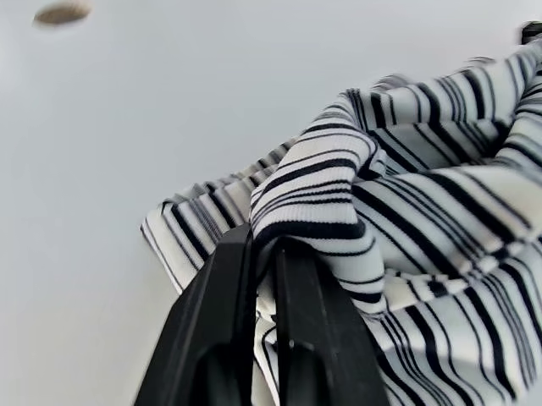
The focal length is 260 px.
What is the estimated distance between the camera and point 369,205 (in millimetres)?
93

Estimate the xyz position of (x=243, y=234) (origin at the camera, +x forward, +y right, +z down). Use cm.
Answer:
(7.8, -0.9, 0.4)

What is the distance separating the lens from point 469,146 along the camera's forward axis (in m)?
0.125

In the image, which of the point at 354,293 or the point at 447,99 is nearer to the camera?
the point at 354,293

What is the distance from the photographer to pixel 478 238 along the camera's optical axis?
0.087 m

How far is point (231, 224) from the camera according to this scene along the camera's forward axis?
4.90 inches

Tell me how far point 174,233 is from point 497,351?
145 millimetres

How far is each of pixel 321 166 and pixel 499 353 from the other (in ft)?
0.341

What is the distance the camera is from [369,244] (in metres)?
0.070

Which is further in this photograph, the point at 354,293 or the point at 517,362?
the point at 517,362

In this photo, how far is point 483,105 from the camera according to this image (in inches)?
4.80

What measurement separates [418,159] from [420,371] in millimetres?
95

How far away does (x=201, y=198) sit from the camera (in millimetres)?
130

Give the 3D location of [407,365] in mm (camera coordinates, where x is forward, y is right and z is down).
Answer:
(104, 54, 59)

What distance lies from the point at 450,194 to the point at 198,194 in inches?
4.46

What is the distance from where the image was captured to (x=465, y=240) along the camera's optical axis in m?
0.087

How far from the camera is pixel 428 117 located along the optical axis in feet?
0.405

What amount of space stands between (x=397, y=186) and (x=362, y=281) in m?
0.041

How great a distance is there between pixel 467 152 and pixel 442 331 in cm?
8.6

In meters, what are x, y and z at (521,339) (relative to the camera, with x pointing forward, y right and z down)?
(0.100, 0.098, 0.047)
